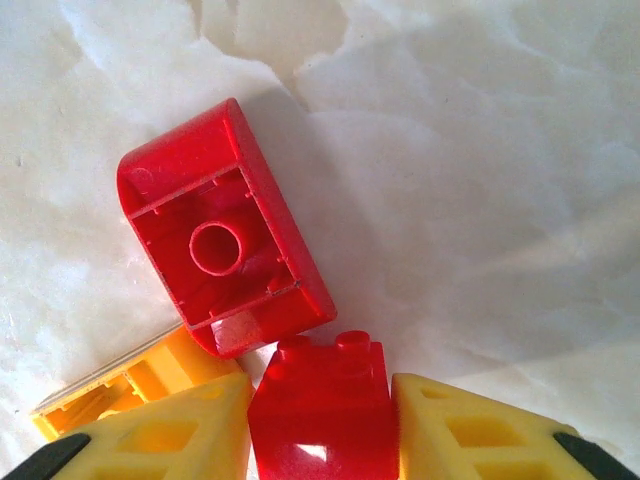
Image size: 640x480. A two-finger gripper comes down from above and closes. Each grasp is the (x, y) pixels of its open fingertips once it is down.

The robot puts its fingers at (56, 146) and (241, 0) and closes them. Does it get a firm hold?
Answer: No

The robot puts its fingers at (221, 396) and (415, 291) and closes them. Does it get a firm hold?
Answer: No

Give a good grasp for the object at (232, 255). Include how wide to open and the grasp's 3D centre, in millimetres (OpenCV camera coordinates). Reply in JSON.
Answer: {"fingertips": [[146, 290], [342, 169]], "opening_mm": 67, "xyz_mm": [-22, -3, 108]}

